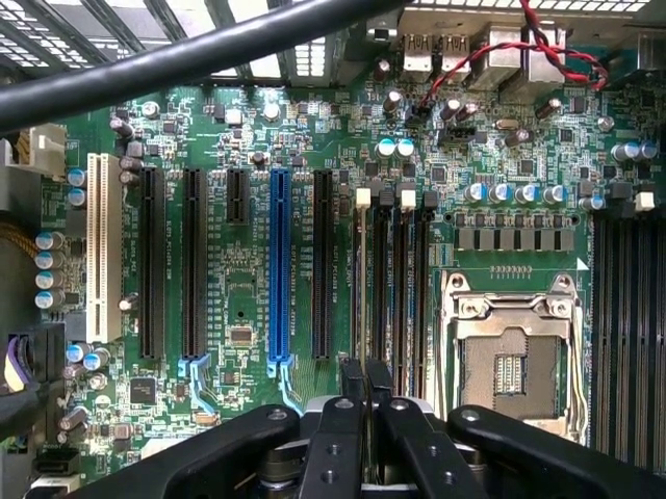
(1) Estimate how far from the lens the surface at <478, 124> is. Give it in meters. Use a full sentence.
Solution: The surface at <478, 124> has a depth from the camera of 0.207 metres.
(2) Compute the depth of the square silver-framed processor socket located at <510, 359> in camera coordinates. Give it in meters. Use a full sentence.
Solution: In this image, the depth of the square silver-framed processor socket located at <510, 359> is roughly 0.206 metres.
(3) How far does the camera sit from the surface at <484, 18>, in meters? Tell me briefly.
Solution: The camera depth at the surface at <484, 18> is 0.173 metres.
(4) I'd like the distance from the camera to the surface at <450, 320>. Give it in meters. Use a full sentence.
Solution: The surface at <450, 320> lies at roughly 0.205 metres from the camera.
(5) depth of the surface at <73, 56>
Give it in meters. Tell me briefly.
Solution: The surface at <73, 56> sits 0.172 metres from the camera.
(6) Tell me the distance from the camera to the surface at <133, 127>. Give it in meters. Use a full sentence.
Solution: The surface at <133, 127> has a depth from the camera of 0.198 metres.
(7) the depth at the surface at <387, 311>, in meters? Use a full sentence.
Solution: In this image, the depth of the surface at <387, 311> is roughly 0.203 metres.
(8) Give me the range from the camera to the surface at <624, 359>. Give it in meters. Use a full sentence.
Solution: Seen from the camera, the surface at <624, 359> lies at a depth of 0.210 metres.
